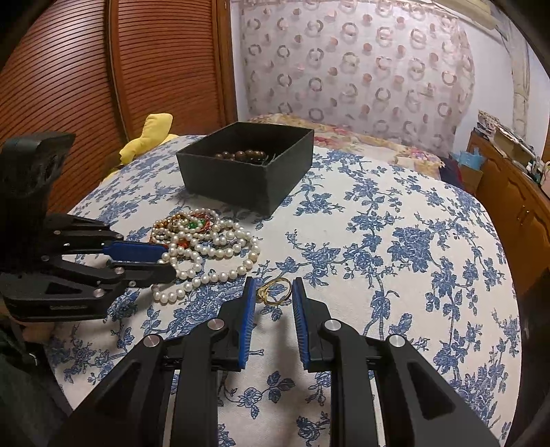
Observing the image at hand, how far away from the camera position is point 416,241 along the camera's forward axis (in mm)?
181

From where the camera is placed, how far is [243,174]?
0.635 feet

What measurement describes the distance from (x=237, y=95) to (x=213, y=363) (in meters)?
2.446

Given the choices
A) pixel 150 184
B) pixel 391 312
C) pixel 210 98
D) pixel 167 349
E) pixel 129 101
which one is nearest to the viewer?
pixel 167 349

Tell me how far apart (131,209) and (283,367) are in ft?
0.873

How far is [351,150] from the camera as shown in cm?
103.1

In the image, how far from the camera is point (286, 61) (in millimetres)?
1578

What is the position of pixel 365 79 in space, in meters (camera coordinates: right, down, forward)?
(0.830, -1.386, 1.422)

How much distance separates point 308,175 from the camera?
27.5cm

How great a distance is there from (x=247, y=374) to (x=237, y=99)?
2441mm

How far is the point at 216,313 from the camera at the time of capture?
143 millimetres

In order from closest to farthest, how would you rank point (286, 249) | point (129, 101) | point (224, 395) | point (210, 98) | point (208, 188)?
point (224, 395)
point (286, 249)
point (208, 188)
point (129, 101)
point (210, 98)

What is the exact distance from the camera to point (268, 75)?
5.720ft

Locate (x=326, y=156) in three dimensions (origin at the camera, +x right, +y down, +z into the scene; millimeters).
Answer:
(84, -120, 317)

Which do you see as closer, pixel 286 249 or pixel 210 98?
pixel 286 249

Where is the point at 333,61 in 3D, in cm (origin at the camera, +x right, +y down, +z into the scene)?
(55.2, -157.3, 141.7)

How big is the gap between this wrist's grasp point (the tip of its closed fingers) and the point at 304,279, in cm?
3.9

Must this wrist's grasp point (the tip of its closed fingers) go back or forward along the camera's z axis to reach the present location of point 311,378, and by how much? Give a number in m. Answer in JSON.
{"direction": "back", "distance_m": 0.023}

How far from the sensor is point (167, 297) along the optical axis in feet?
0.492

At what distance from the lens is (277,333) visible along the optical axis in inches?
5.17

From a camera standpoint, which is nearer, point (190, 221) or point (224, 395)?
point (224, 395)

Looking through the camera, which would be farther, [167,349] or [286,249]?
[286,249]

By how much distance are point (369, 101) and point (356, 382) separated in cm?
214.0

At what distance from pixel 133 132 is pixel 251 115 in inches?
67.76

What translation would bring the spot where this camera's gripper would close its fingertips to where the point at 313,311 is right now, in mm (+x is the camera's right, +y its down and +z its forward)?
(17, -1, -39)

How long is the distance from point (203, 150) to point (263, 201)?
0.129 metres

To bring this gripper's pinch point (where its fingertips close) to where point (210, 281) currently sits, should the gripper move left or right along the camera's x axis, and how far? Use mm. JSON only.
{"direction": "left", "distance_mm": 52}
